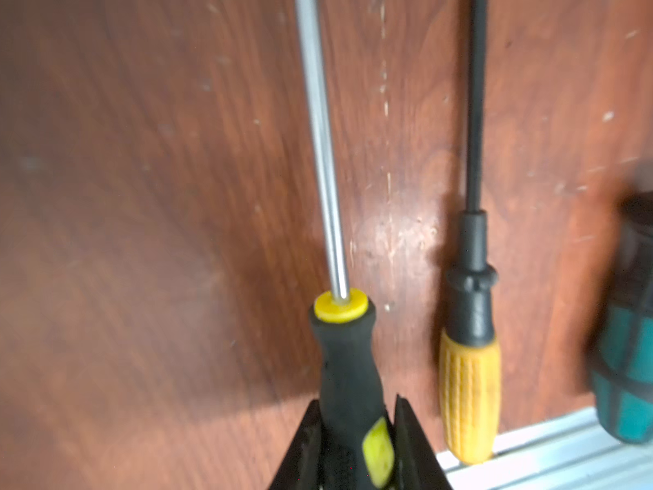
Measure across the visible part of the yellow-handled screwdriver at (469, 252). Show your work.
True span ~ 13.7 cm
Endpoints: (469, 46), (469, 464)
Span in the image = 464 - 46 = 418 px
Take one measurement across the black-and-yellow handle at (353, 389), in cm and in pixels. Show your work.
True span ~ 1.8 cm
Endpoints: (320, 392), (382, 387)
Span in the image = sqrt((382 - 320)**2 + (392 - 387)**2) = 62 px
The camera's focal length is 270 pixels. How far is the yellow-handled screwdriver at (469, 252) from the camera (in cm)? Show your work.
Distance from the camera = focal length * true span / span in the image = 270 * 13.7 / 418 = 8.8 cm
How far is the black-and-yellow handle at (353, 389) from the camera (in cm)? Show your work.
Distance from the camera = focal length * true span / span in the image = 270 * 1.8 / 62 = 7.8 cm
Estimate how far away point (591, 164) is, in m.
0.10
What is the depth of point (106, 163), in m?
0.07
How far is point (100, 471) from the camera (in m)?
0.10
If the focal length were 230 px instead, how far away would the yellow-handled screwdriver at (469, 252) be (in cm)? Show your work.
Distance from the camera = focal length * true span / span in the image = 230 * 13.7 / 418 = 7.5 cm
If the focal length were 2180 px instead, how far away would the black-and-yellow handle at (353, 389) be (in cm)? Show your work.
Distance from the camera = focal length * true span / span in the image = 2180 * 1.8 / 62 = 63.3 cm
